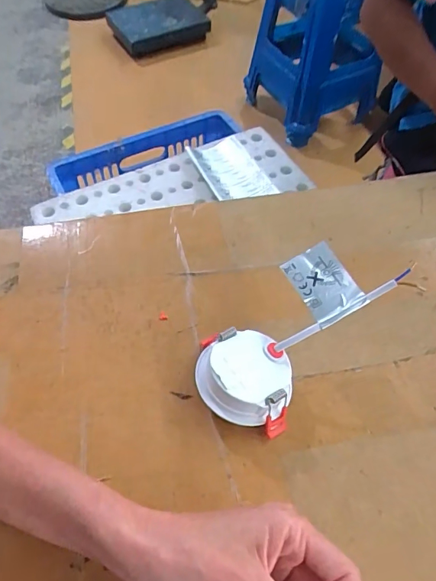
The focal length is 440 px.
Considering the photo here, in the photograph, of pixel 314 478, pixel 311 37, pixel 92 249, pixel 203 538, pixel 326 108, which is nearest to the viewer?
pixel 203 538

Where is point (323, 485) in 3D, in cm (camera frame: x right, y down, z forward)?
(7.2, 13.3, 30.0)

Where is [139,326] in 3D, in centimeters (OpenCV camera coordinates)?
(-6.5, 3.0, 36.3)

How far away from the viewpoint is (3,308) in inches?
14.55

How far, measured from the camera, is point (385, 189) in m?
0.445

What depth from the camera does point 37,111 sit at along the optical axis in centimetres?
187.5

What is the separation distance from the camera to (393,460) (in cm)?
30.9

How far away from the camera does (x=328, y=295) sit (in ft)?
1.050

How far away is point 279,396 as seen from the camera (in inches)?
11.95

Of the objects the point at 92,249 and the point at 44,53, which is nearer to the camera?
the point at 92,249

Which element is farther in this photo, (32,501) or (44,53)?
(44,53)

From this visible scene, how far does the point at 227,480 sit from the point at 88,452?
3.90 inches

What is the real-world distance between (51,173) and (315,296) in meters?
0.911

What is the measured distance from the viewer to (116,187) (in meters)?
0.952

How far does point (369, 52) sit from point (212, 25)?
0.830 m

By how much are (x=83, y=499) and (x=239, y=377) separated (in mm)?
125

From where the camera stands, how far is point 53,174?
3.456 ft

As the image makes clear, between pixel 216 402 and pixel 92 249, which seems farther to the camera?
pixel 92 249

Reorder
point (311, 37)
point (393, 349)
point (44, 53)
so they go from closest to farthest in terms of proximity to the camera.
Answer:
point (393, 349), point (311, 37), point (44, 53)

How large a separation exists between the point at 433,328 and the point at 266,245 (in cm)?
15.9

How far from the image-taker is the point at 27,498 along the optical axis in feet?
0.790

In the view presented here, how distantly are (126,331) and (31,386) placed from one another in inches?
3.23

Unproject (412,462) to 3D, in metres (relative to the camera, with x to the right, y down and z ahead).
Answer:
(0.137, 0.121, 0.309)
